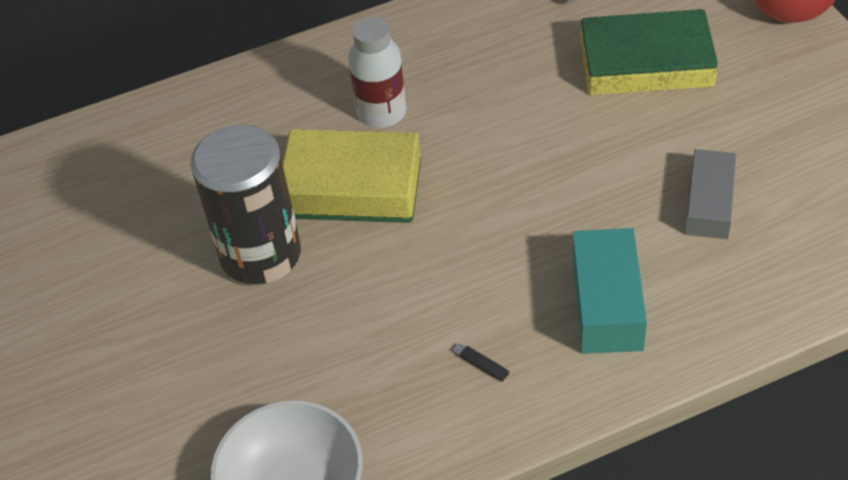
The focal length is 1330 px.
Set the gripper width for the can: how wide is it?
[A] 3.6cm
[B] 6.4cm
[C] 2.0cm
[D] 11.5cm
[B]
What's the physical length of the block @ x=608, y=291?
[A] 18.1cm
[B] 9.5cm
[B]
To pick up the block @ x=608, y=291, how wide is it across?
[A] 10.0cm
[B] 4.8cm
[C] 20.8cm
[B]
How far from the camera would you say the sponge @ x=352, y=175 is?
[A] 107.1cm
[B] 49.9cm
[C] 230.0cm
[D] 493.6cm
[A]
